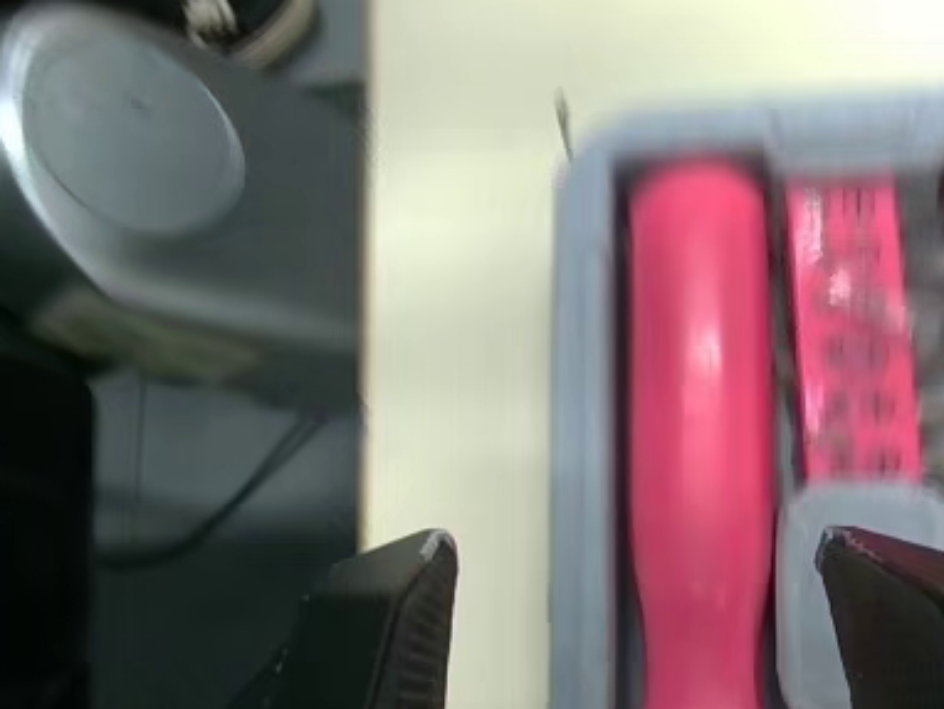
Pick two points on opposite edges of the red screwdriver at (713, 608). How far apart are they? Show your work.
Real size ≈ 1.8 cm
Endpoints: (641, 608), (764, 608)
Size in pixels = 764 − 641 = 123 px
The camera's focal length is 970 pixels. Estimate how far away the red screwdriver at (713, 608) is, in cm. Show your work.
Depth = focal length × real size ÷ size in pixels = 970 × 1.8 ÷ 123 = 14.2 cm
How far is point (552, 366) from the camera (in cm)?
15.2
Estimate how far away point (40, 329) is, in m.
0.260
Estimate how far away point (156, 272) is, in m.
0.258
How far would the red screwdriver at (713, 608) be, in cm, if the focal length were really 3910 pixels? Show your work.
Depth = focal length × real size ÷ size in pixels = 3910 × 1.8 ÷ 123 = 57.2 cm
